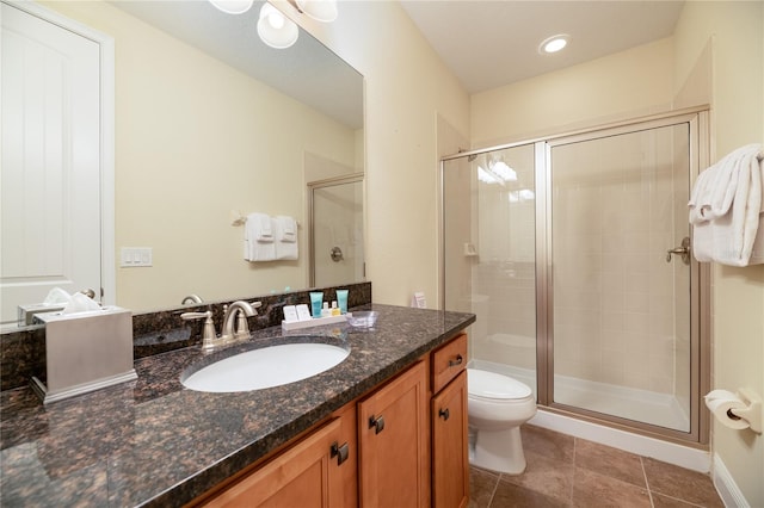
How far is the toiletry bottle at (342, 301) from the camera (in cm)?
127.0
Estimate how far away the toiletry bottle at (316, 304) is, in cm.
117.3
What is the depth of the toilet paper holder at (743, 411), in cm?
113.3
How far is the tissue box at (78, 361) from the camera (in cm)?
60.2
